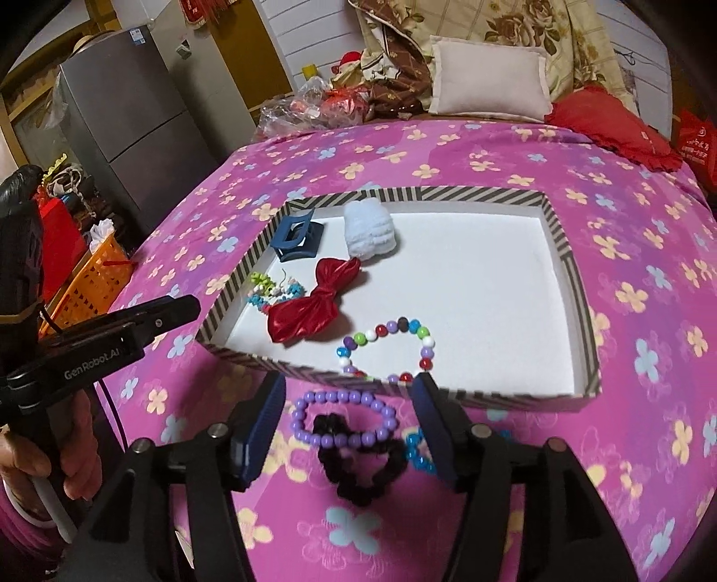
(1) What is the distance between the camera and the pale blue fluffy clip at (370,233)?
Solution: 25.1 centimetres.
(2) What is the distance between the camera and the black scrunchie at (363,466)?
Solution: 16.1 centimetres.
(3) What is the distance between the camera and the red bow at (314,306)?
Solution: 23.6 centimetres.
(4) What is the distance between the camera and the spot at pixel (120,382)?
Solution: 29.3 centimetres.
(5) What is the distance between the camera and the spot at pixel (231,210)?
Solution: 51.2 centimetres.
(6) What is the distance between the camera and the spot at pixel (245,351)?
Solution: 25.4 centimetres.
